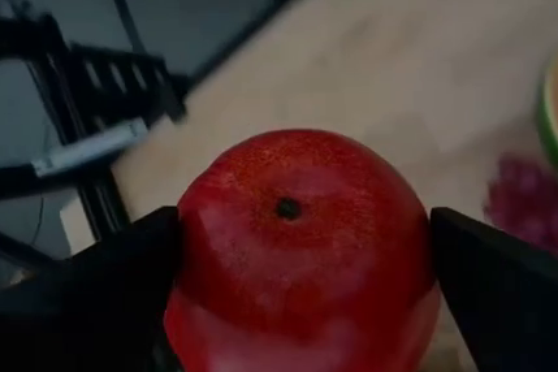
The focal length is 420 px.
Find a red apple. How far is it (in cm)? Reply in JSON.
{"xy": [303, 307], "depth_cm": 8.7}
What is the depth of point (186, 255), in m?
0.097
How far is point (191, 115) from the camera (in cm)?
52.7
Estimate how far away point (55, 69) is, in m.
0.676
